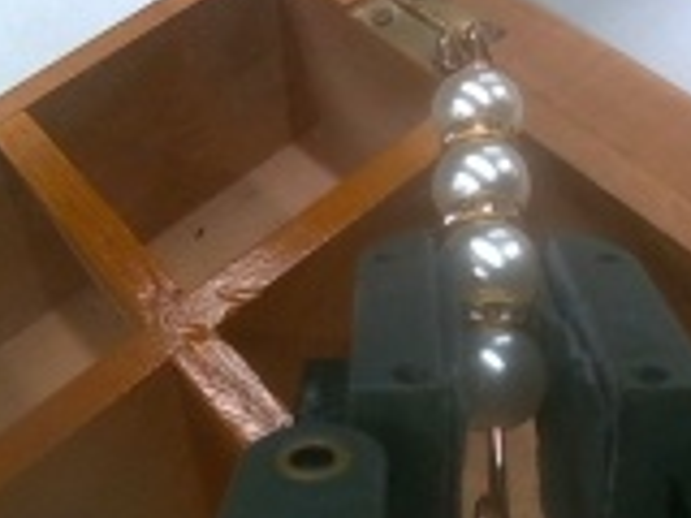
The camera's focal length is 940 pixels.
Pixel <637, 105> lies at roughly 147mm from the camera.
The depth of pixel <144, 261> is 143mm.
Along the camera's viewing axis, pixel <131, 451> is 139mm out.
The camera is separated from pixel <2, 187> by 176mm.
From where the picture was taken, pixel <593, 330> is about 81mm away.
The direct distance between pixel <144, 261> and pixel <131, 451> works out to 28mm.
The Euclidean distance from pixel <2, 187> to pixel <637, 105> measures 113mm.
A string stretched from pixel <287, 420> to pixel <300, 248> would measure 28mm.
